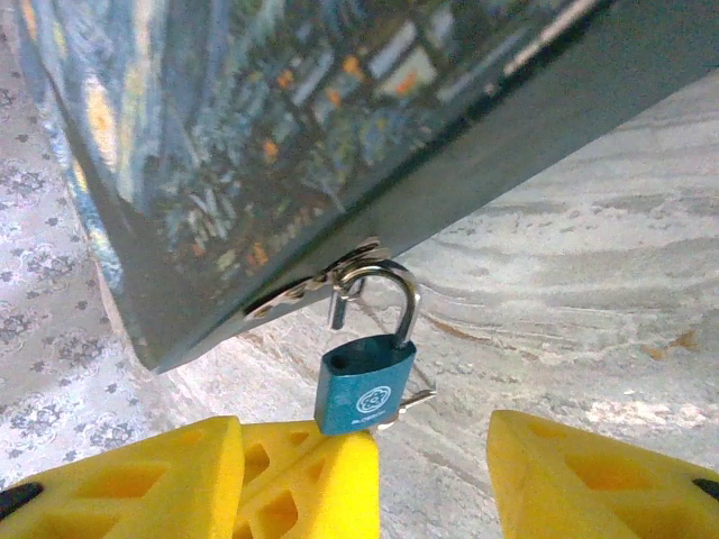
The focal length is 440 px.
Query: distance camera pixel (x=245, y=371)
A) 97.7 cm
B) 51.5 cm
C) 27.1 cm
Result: C
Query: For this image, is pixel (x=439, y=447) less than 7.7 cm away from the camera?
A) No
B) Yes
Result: A
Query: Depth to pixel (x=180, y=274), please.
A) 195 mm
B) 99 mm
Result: B
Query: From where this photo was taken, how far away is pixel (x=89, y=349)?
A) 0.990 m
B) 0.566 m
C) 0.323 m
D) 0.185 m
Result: B
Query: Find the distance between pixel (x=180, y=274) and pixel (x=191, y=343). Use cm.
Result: 1.9 cm
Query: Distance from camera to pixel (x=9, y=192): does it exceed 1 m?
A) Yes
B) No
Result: B
